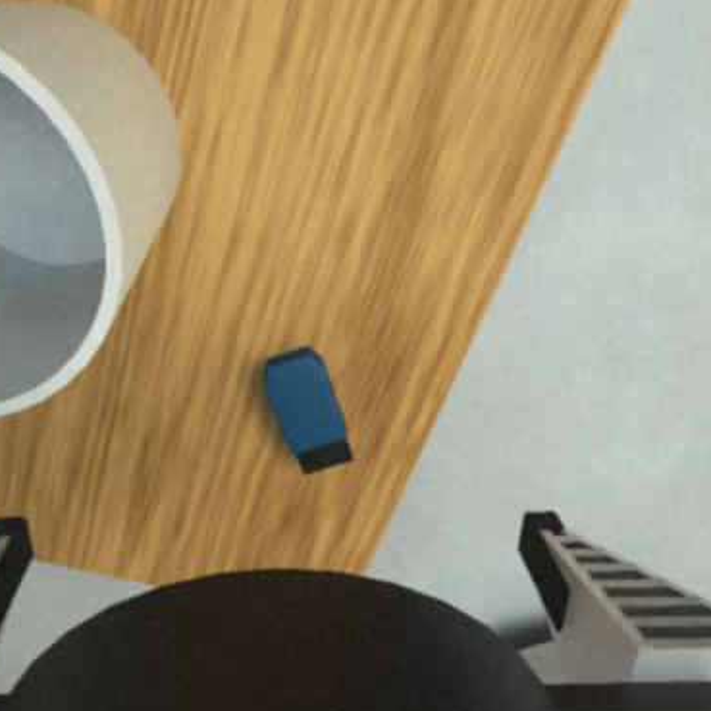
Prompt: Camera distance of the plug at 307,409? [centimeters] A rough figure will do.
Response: Roughly 26 cm from the viewpoint.

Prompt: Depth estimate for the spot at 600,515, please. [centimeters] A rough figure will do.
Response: 31 cm from the camera.

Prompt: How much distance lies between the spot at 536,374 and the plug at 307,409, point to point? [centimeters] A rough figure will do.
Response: It comes to 9 cm.

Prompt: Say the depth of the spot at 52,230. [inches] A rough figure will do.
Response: The depth is 9 in.

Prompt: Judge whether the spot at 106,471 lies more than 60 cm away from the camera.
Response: no

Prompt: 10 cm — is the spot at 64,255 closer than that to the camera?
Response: no

